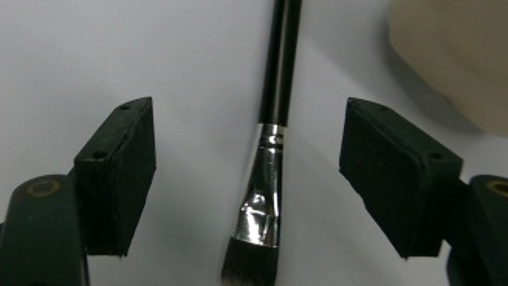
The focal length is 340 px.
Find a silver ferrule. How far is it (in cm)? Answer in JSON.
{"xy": [259, 214], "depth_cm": 12.7}
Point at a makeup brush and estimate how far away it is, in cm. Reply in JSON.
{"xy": [253, 251], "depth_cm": 12.4}
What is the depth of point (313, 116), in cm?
14.2
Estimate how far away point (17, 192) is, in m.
0.06
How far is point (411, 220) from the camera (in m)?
0.07
